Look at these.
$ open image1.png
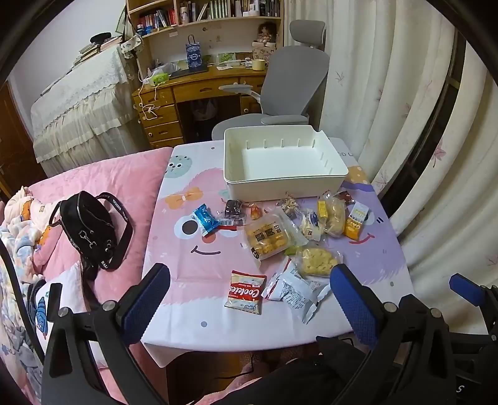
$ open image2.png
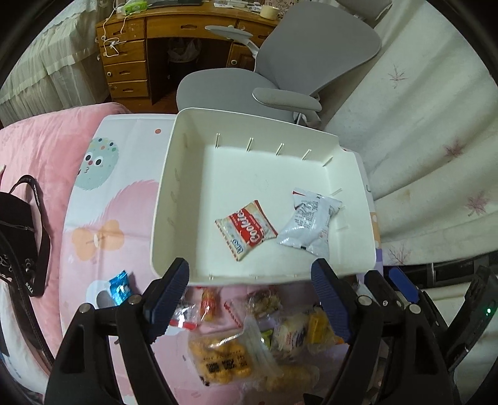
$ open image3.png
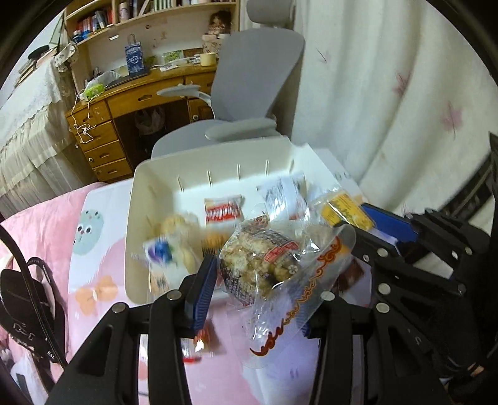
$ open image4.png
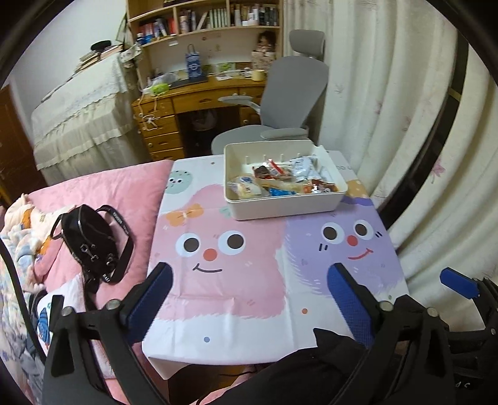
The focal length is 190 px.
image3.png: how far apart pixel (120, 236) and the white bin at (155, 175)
~135 millimetres.
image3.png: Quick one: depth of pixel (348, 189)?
~385 millimetres.
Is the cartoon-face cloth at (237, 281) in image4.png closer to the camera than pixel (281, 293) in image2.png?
No.
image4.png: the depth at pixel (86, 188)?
~808 millimetres.
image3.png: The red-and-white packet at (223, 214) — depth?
~316 millimetres.
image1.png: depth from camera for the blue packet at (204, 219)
~443 millimetres.
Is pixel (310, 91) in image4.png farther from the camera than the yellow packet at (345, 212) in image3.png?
Yes.
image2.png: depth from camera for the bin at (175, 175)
~266 millimetres.
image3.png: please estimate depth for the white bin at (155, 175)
~318 millimetres.
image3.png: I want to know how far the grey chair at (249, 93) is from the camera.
~642 millimetres.
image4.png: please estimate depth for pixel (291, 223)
~490 millimetres.
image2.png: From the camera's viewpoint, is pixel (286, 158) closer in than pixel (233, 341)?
No.
